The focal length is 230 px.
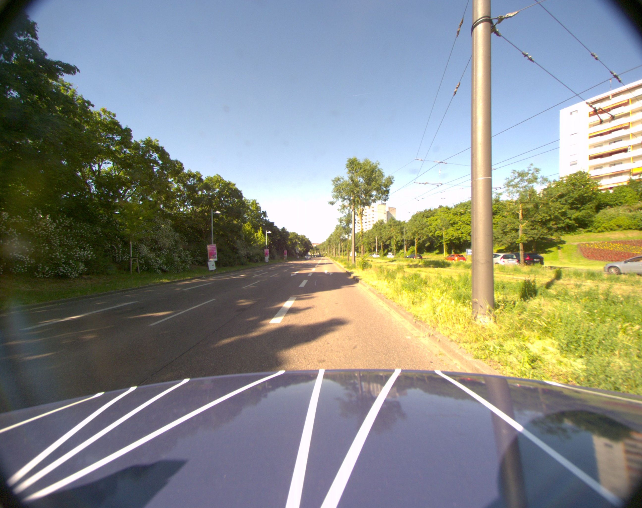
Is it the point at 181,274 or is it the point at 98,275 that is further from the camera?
the point at 181,274

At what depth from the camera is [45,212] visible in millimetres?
13465

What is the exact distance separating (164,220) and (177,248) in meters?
3.22

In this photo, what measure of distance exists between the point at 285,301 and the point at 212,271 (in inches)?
678

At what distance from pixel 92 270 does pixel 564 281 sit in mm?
26334

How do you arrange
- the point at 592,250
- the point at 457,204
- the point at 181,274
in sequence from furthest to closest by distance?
the point at 457,204, the point at 592,250, the point at 181,274

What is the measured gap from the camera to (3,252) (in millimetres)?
10498

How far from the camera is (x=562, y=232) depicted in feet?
116

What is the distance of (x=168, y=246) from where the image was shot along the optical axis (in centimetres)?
2051

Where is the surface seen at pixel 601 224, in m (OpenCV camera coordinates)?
(40.23, -4.58, 32.47)

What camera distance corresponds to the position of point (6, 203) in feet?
40.0

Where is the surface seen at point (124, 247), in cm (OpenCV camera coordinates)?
(-1543, -67, 1758)

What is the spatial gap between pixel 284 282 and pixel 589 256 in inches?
1465

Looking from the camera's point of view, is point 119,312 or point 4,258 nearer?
point 119,312

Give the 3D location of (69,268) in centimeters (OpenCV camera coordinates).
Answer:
(-1357, 66, 1213)

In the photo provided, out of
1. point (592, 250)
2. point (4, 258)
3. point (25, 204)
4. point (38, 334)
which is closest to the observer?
point (38, 334)

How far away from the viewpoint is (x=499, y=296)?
7280 millimetres

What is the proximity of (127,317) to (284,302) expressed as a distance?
4682 mm

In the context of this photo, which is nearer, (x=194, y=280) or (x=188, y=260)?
(x=194, y=280)

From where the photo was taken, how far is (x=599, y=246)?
29277 millimetres

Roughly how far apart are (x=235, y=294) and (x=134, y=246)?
14733mm

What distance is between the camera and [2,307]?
7799 millimetres

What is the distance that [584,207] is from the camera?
33.4 meters
